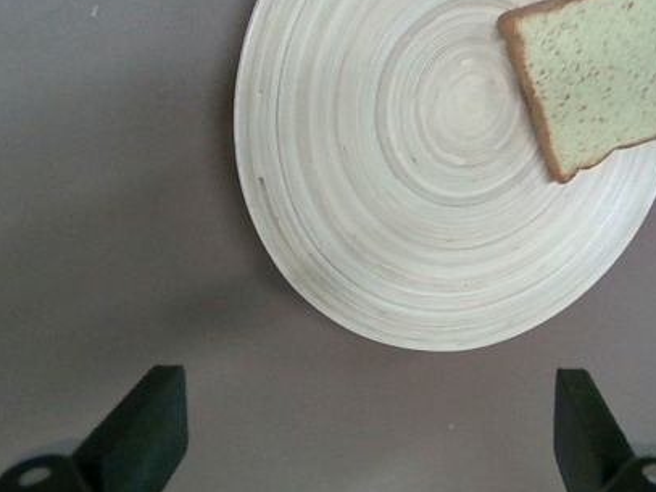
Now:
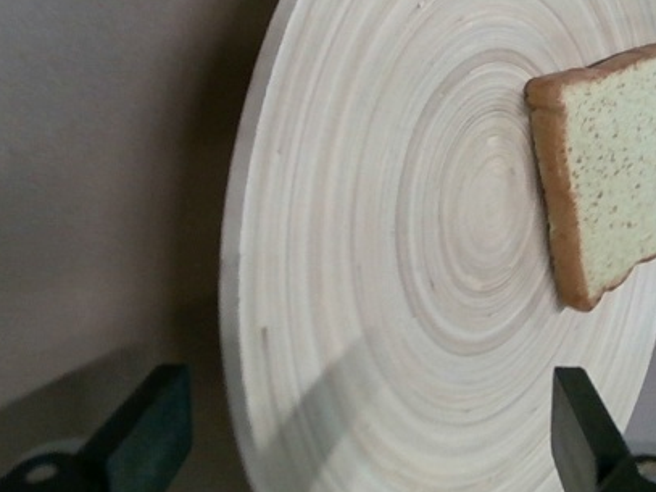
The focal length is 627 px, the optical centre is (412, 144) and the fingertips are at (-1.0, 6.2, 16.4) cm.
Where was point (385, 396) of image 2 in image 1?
[371, 222]
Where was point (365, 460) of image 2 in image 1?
[352, 255]
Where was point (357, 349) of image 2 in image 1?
[345, 193]
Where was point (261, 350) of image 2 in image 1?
[260, 189]
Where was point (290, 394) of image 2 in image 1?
[287, 213]
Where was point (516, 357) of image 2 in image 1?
[502, 211]
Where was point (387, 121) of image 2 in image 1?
[358, 61]
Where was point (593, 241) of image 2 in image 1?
[563, 132]
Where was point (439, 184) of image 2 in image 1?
[414, 96]
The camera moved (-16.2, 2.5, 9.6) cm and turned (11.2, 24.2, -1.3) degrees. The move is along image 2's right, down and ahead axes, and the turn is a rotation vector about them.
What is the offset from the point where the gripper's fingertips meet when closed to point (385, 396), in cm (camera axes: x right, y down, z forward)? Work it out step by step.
Match in image 1: (371, 222)
Lens distortion: small
Without the rotation = (371, 222) rotated by (-11.2, -24.2, 1.3) degrees = (65, 368)
Disparity in x = 65 − 385 = -320 px
Pixels from centre = 65 − 412 = -347 px
Depth = (focal length × move right − pixels from centre × move ahead) ÷ disparity = (627 × (-16.2) − (-347) × 9.6) ÷ (-320) = (-10157.4 − (-3331.2)) ÷ (-320) = -6826.2 ÷ (-320) = 21.3 cm
Right of the camera = (x − centre x) × depth ÷ focal length = (385 − 412) × 21.3 ÷ 627 = -0.9 cm
Down from the camera = (y − centre y) × depth ÷ focal length = (396 − 144) × 21.3 ÷ 627 = 8.6 cm
From the fingertips = (right, down, depth) − fingertips = (-0.9, 8.6, 21.3) − (-1.0, 6.2, 16.4) = (0.1, 2.4, 4.9) cm
Between the fingers? no
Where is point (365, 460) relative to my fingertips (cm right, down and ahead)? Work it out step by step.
Match in image 1: (352, 255)
Lens distortion: small
Without the rotation = (352, 255) rotated by (-11.2, -24.2, 1.3) degrees = (35, 413)
Disparity in x = 35 − 365 = -330 px
Pixels from centre = 35 − 412 = -377 px
Depth = (focal length × move right − pixels from centre × move ahead) ÷ disparity = (627 × (-16.2) − (-377) × 9.6) ÷ (-330) = (-10157.4 − (-3619.2)) ÷ (-330) = -6538.2 ÷ (-330) = 19.8 cm
Right of the camera = (x − centre x) × depth ÷ focal length = (365 − 412) × 19.8 ÷ 627 = -1.5 cm
Down from the camera = (y − centre y) × depth ÷ focal length = (460 − 144) × 19.8 ÷ 627 = 10.0 cm
From the fingertips = (right, down, depth) − fingertips = (-1.5, 10.0, 19.8) − (-1.0, 6.2, 16.4) = (-0.5, 3.8, 3.4) cm
Between the fingers? no
